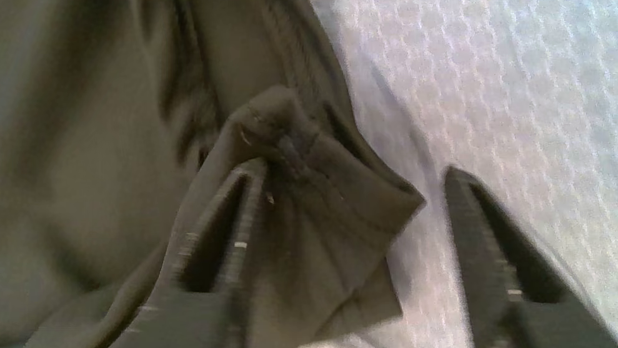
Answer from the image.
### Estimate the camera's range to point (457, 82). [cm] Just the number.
12.5

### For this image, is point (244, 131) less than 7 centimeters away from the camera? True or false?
False

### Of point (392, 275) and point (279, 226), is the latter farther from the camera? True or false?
False

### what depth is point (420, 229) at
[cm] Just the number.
13.6

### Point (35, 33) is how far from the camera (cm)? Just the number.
12.6

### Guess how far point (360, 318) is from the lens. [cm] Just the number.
13.7

